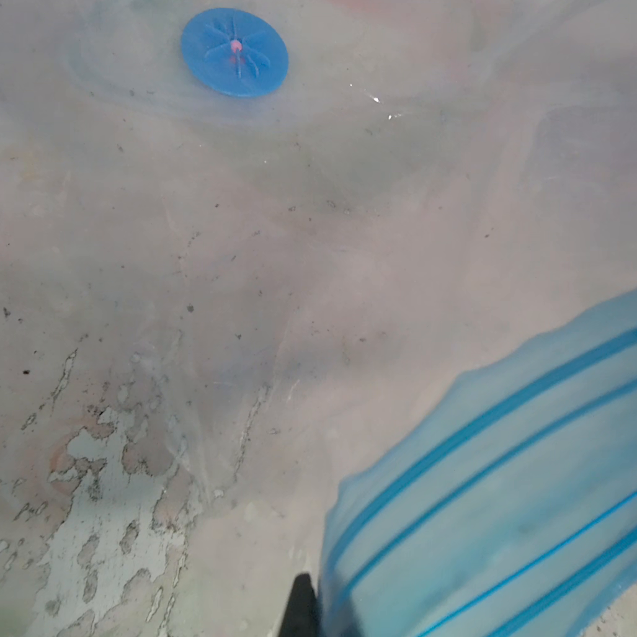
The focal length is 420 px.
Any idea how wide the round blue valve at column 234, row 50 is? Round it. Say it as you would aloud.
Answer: five centimetres
